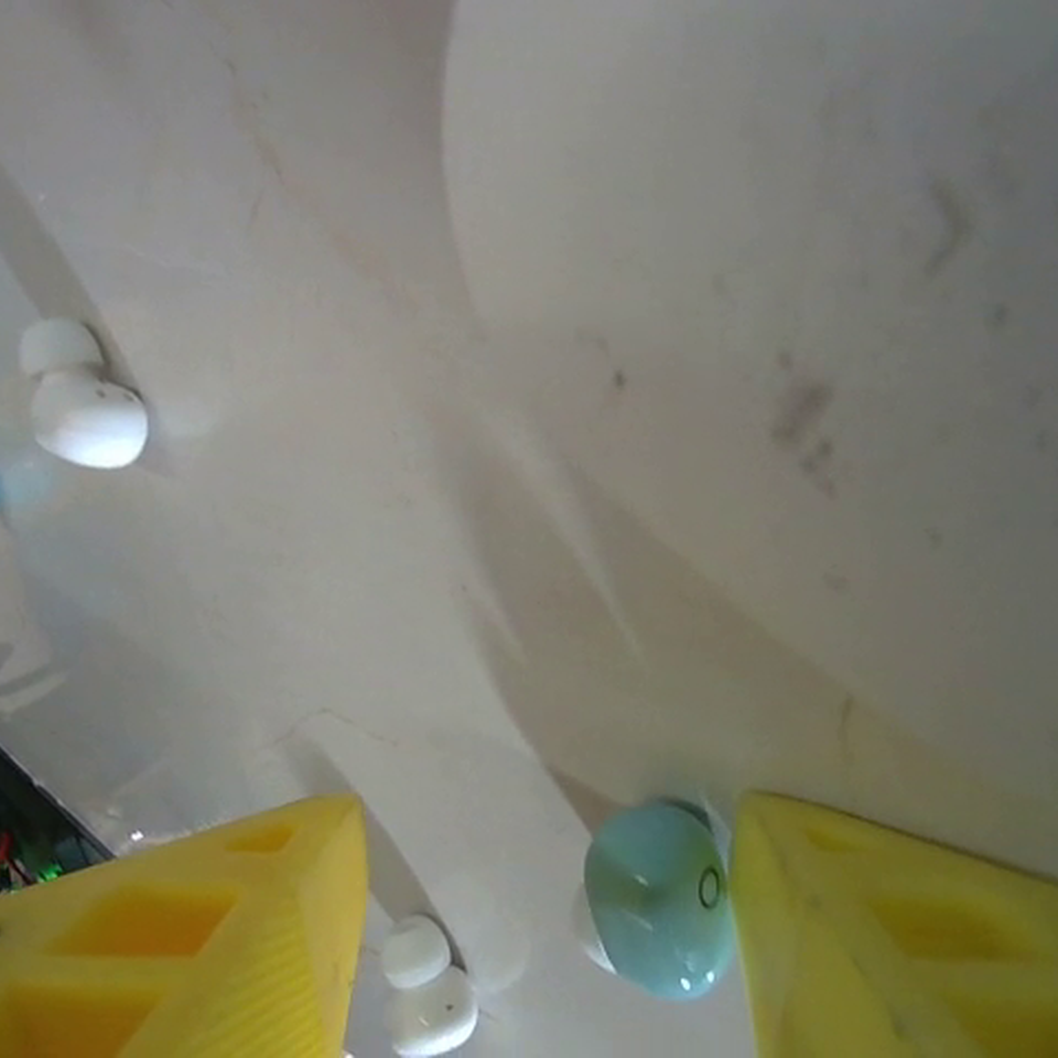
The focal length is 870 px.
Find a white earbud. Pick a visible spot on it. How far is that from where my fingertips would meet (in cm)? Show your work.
Where the fingertips would meet: pixel (550, 838), depth ≈ 9.4 cm
White earbud: pixel (89, 419), depth ≈ 13.6 cm
Forward = object depth - fingertip depth = 13.6 - 9.4 = 4.2 cm
Right of the fingertips ≈ -7.2 cm
Down from the fingertips ≈ -5.1 cm
Total distance = sqrt(forward^2 + right^2 + down^2) = sqrt(4.2^2 + (-7.2)^2 + (-5.1)^2) = 9.8 cm
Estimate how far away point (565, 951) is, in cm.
12.9
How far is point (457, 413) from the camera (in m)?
0.095
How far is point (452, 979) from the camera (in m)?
0.151
